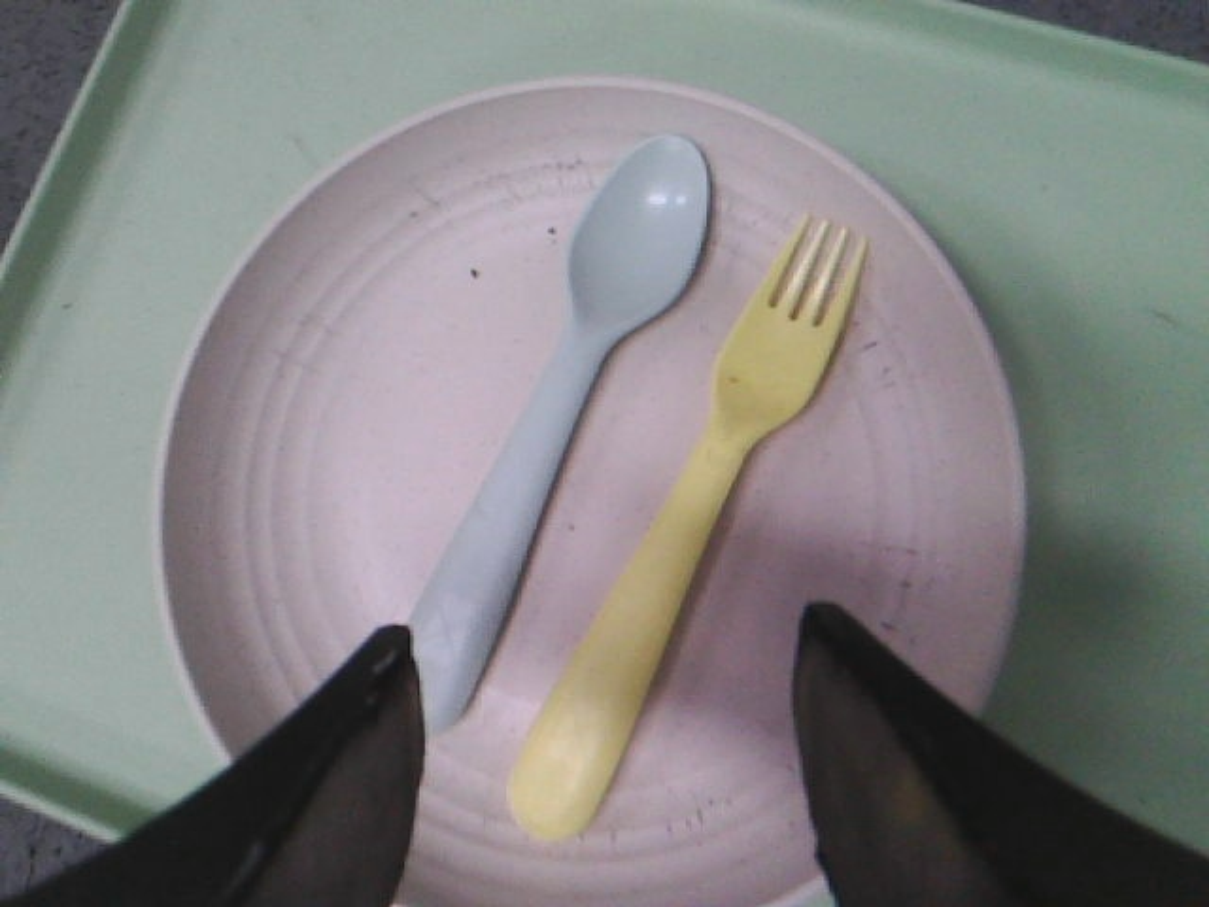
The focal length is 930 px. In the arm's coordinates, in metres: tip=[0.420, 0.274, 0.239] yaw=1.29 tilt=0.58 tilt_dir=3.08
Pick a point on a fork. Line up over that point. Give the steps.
Fork: pixel (679, 567)
Spot straight below the gripper: (685, 656)
Gap right in the image ≈ 0.000 m
Gap up in the image ≈ 0.021 m
Image right, in the arm's axes = (cos(yaw), sin(yaw)) = (cos(1.29), sin(1.29)) = (0.277, 0.961)
Image up, in the arm's axes = (-sin(yaw), cos(yaw)) = (-0.961, 0.277)
Move = gap right · image right + gap up · image up = 0.000 · (0.277, 0.961) + 0.021 · (-0.961, 0.277) = (-0.020, 0.006) m
Goal = tip + move = (0.420, 0.274) + (-0.020, 0.006) = (0.400, 0.280) m
Distance to move = √((-0.020)² + 0.006²) = 0.021 m
Lined up already (within 0.02 m)? 0.021 ≥ 0.02, so no
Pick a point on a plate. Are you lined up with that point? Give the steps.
Plate: pixel (303, 473)
Spot straight below the gripper: (685, 656)
Gap right in the image ≈ -0.094 m
Gap up in the image ≈ 0.047 m
Image right, in the arm's axes = (cos(yaw), sin(yaw)) = (cos(1.29), sin(1.29)) = (0.277, 0.961)
Image up, in the arm's axes = (-sin(yaw), cos(yaw)) = (-0.961, 0.277)
Move = gap right · image right + gap up · image up = -0.094 · (0.277, 0.961) + 0.047 · (-0.961, 0.277) = (-0.071, -0.077) m
Goal = tip + move = (0.420, 0.274) + (-0.071, -0.077) = (0.349, 0.197) m
Distance to move = √((-0.071)² + (-0.077)²) = 0.105 m
Lined up (within 0.02 m)? 0.105 ≥ 0.02, so no
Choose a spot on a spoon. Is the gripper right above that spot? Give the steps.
Spoon: pixel (548, 433)
Spot straight below the gripper: (685, 656)
Gap right in the image ≈ -0.030 m
Gap up in the image ≈ 0.054 m
Image right, in the arm's axes = (cos(yaw), sin(yaw)) = (cos(1.29), sin(1.29)) = (0.277, 0.961)
Image up, in the arm's axes = (-sin(yaw), cos(yaw)) = (-0.961, 0.277)
Move = gap right · image right + gap up · image up = -0.030 · (0.277, 0.961) + 0.054 · (-0.961, 0.277) = (-0.060, -0.014) m
Goal = tip + move = (0.420, 0.274) + (-0.060, -0.014) = (0.360, 0.260) m
Distance to move = √((-0.060)² + (-0.014)²) = 0.062 m
Lined up (within 0.02 m)? 0.062 ≥ 0.02, so no
